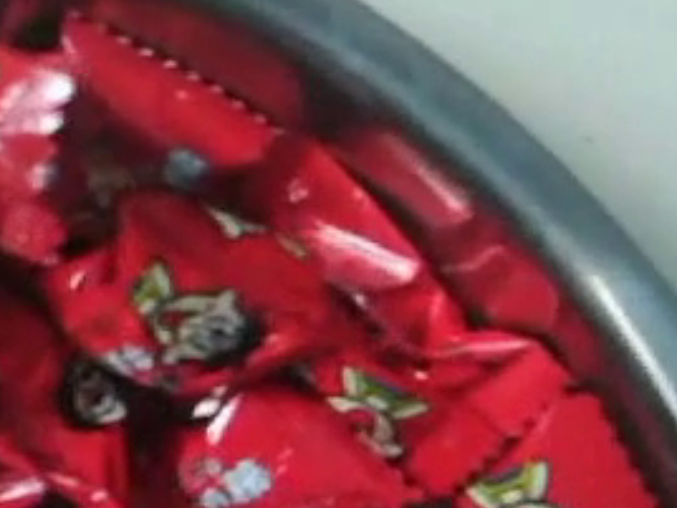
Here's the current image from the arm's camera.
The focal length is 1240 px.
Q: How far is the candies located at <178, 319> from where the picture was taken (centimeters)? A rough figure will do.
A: Roughly 13 cm.
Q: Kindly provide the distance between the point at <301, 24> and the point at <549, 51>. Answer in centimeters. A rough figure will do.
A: It comes to 5 cm.
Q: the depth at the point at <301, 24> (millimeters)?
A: About 128 mm.
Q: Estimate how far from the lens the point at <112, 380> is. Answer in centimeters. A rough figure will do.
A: Its depth is about 14 cm.
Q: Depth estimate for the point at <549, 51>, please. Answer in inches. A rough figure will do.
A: I'd say 7 in.
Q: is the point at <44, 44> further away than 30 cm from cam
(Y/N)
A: N
